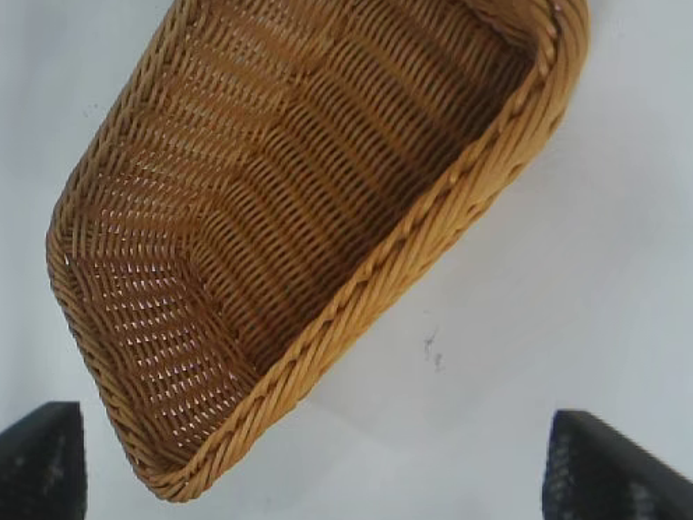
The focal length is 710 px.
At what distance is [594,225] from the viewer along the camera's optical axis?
299mm

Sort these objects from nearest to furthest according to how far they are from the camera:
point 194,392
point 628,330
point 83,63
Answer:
point 628,330 < point 194,392 < point 83,63

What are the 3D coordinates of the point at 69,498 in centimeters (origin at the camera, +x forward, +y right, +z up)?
(11.3, -4.4, -3.7)

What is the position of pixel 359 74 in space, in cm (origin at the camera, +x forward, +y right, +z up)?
(37.0, 0.6, 9.4)

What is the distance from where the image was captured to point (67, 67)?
0.53m

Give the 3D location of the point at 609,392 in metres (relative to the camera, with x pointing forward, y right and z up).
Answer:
(0.293, 0.103, -0.052)

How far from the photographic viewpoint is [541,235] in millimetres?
310

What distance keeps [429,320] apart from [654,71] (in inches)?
5.53

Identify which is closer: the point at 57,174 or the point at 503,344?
the point at 503,344

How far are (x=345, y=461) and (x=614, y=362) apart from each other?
5.84 inches

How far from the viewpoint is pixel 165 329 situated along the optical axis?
0.40 m

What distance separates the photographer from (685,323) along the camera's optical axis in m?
0.28

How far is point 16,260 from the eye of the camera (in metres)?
0.57

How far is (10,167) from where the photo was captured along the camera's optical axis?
575 mm

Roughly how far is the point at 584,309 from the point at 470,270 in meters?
0.05

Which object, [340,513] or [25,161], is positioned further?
[25,161]

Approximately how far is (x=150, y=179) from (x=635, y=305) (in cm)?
25.3

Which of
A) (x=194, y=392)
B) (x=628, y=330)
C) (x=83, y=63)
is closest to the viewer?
(x=628, y=330)

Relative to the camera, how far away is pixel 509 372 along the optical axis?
0.32m

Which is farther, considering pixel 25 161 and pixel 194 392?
pixel 25 161

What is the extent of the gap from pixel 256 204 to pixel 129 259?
0.262ft

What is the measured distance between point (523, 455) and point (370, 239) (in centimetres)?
12.2

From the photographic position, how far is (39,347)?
548mm
